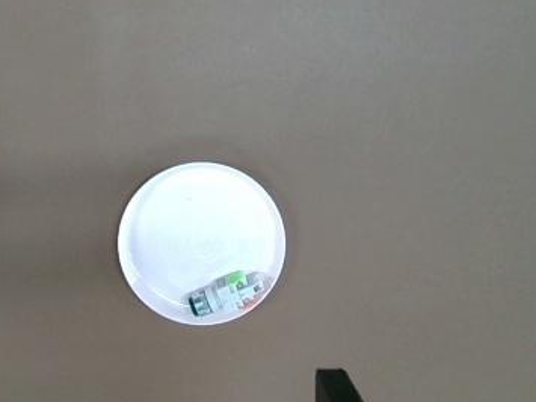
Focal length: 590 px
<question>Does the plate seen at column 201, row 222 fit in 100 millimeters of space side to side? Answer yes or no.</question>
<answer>No</answer>
